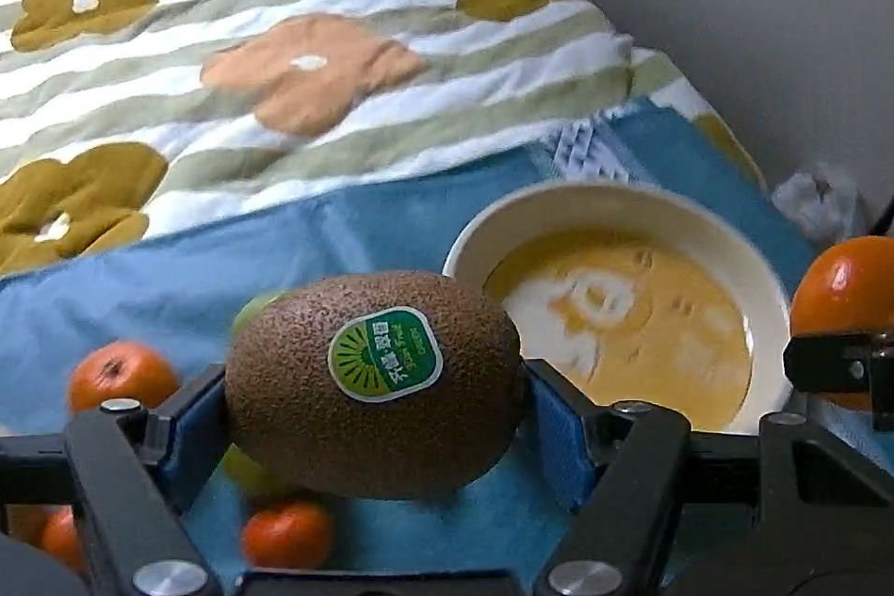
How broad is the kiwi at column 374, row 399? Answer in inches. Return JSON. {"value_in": 2.2}
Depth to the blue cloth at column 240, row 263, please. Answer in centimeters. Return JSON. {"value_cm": 41.7}
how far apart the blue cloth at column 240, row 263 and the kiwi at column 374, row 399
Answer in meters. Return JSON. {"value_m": 0.310}
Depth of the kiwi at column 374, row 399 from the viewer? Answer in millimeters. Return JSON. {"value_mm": 118}
